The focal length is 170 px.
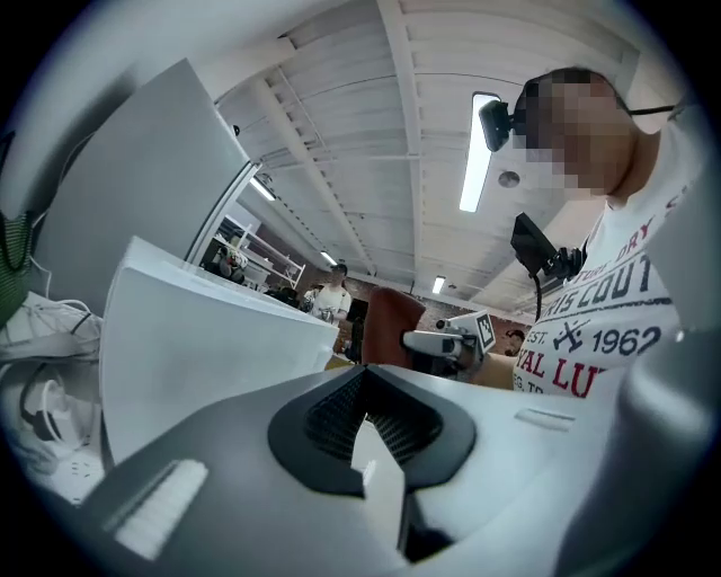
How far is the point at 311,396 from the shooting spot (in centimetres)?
6.9

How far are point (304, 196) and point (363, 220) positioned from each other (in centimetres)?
123.6

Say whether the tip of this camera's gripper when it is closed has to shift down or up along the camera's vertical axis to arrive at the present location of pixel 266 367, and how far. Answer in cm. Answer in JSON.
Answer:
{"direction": "down", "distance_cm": 8.6}

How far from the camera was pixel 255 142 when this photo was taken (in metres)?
1.92

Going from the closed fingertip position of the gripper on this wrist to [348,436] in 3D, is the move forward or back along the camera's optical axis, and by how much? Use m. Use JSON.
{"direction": "back", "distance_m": 0.027}

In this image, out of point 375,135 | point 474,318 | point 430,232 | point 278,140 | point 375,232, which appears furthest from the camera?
point 375,232

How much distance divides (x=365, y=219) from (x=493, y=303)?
433.3cm

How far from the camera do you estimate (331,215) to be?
3358mm

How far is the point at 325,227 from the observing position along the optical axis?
389.9cm

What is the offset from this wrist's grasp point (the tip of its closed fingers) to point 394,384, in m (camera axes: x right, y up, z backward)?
(0.009, 0.001, 0.030)

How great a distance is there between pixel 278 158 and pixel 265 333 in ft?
10.16

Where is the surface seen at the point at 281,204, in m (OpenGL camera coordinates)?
(-1.817, 1.811, -3.423)

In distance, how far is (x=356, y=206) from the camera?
2.90 metres

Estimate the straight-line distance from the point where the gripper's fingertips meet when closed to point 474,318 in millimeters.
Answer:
224

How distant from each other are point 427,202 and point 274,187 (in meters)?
2.92

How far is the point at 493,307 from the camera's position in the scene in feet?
14.49

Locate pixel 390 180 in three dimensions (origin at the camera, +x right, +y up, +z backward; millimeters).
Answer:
(390, 1418, -2094)

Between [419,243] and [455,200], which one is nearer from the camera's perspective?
[455,200]

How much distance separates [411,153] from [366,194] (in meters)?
1.15

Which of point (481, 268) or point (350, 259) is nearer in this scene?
point (481, 268)

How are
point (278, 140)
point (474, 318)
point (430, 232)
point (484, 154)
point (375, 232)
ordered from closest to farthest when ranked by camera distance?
point (474, 318) < point (484, 154) < point (278, 140) < point (430, 232) < point (375, 232)

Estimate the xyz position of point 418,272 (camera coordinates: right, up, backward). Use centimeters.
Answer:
(151.9, 33.6, -440.9)

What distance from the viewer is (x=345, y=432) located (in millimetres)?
80

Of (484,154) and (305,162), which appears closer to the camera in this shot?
(484,154)

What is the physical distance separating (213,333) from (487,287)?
4.67 metres

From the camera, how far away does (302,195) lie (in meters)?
2.98

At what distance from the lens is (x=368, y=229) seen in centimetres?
346.4
